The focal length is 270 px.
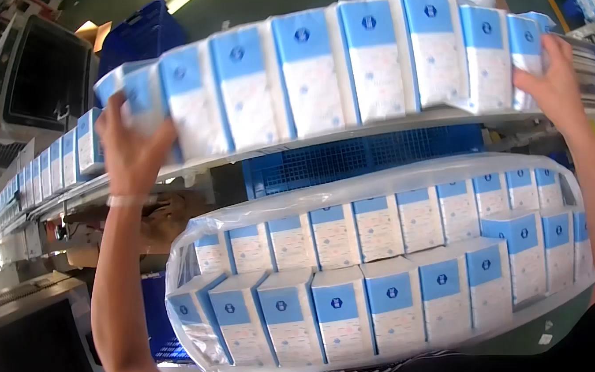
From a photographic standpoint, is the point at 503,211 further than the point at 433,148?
No

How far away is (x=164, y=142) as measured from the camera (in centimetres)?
26.4

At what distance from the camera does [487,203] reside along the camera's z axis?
0.346 m

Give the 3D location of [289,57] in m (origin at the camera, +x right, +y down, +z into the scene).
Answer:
(-0.011, -0.117, 0.228)

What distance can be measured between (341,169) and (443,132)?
1.158ft

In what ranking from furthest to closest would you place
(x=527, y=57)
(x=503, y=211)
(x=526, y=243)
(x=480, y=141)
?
1. (x=480, y=141)
2. (x=503, y=211)
3. (x=526, y=243)
4. (x=527, y=57)

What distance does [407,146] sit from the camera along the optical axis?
0.791m

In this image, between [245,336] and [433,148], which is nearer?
[245,336]

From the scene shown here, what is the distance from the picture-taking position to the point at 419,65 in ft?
0.736

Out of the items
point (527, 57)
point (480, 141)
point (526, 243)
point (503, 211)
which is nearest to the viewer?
point (527, 57)

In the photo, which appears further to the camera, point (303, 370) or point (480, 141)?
point (480, 141)

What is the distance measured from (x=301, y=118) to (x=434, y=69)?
0.138m

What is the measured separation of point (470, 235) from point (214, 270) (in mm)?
405

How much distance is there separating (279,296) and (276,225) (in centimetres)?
12.0

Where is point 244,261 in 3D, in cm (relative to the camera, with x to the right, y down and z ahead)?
(-8.5, 11.5, 40.3)

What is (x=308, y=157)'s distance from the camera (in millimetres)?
835

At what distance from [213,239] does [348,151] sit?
538mm

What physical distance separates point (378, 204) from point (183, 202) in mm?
727

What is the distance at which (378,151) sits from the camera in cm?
80.9

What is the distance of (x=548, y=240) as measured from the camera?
245 mm

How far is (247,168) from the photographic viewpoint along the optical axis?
2.801ft

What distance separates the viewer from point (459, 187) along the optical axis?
0.359 m

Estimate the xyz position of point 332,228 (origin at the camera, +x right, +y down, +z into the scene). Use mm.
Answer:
(50, 62, 388)
